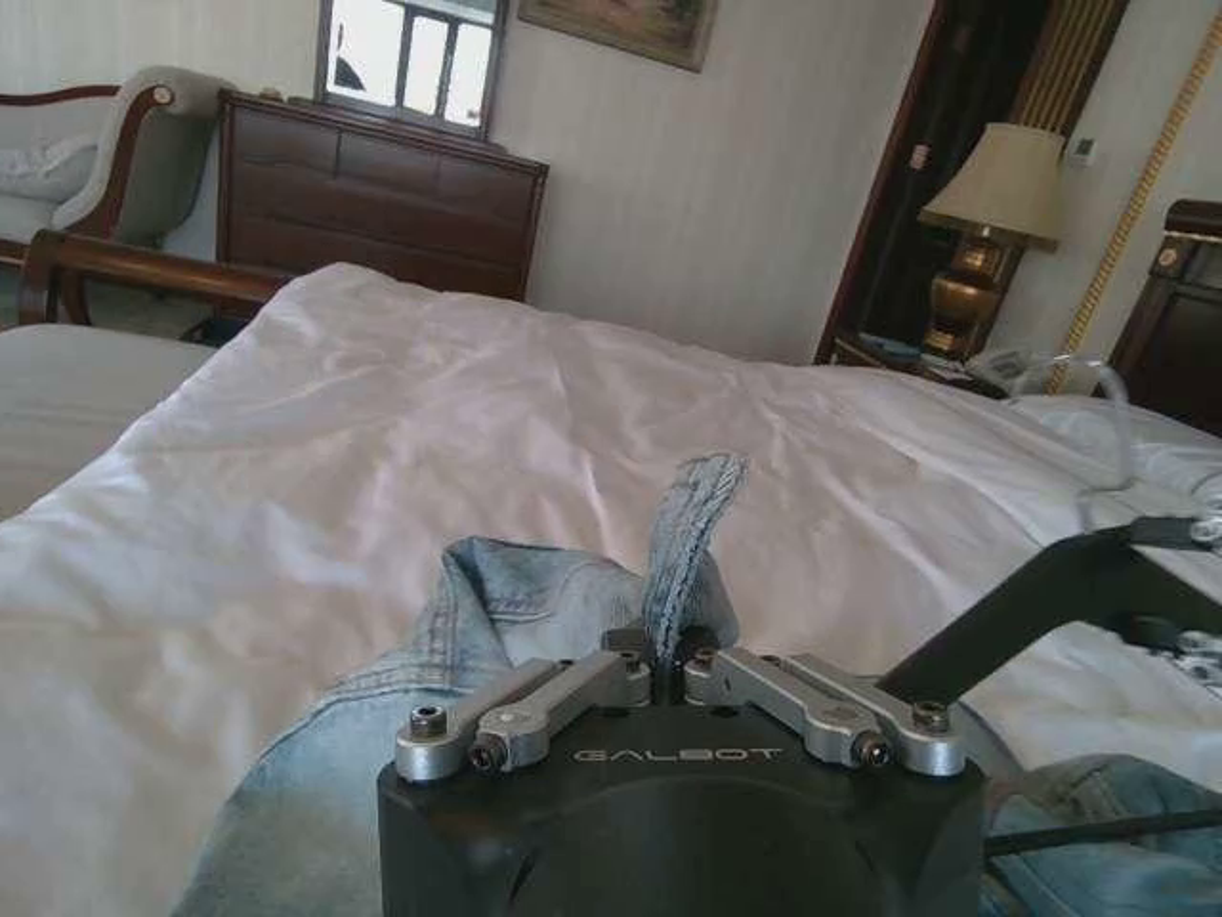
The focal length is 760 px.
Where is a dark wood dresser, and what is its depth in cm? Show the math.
Position in the image: (325, 186)
Edges: (219, 177), (537, 218)
Size in pixels = √((537 − 219)² + (218 − 177)²) = 321 px
Real size ≈ 114.2 cm
Distance from the camera = focal length × real size / size in pixels = 760 × 114.2 / 321 = 270.4 cm
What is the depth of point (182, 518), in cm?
54.8
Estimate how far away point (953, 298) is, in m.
2.461
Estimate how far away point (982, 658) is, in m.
0.322
